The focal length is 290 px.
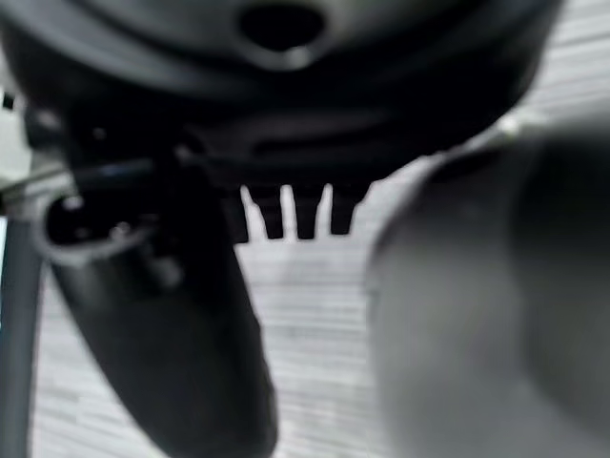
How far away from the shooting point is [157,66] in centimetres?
4.8

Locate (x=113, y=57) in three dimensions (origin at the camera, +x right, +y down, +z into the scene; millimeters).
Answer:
(-31, -30, 47)

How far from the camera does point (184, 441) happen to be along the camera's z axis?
69 mm

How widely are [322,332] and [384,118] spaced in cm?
60.8

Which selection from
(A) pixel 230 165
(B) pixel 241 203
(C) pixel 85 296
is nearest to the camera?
(C) pixel 85 296

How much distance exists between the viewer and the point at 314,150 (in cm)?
6.7

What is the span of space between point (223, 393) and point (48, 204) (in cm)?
5.8

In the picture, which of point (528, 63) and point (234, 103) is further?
point (528, 63)

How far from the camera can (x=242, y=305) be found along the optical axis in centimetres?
6.8

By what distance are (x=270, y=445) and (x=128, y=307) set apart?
0.215 feet

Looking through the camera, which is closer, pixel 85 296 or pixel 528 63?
pixel 85 296

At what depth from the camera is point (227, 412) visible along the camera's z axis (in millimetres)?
68

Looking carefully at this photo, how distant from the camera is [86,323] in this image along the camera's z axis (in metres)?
0.052

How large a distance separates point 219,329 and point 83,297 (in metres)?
0.025

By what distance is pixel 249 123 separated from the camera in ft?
0.183

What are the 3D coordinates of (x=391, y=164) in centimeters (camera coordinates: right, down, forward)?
(2.6, -2.2, 8.6)

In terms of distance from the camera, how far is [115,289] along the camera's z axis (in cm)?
4.8

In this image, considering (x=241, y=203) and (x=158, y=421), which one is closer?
(x=158, y=421)

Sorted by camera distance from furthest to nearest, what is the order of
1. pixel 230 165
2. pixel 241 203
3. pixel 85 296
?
pixel 241 203
pixel 230 165
pixel 85 296

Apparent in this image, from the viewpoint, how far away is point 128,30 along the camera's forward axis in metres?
0.045

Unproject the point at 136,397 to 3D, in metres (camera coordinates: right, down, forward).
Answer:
(-0.036, 0.034, 0.063)

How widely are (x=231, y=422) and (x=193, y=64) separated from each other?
76 millimetres

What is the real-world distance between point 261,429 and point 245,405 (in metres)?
0.011
